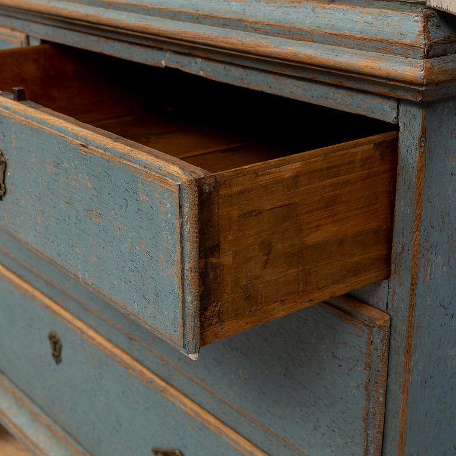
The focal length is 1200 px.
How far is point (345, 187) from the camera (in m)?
1.07
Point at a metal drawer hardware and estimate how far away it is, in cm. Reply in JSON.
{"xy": [56, 346], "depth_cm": 173.4}
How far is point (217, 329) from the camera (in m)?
1.02
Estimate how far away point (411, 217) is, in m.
1.10
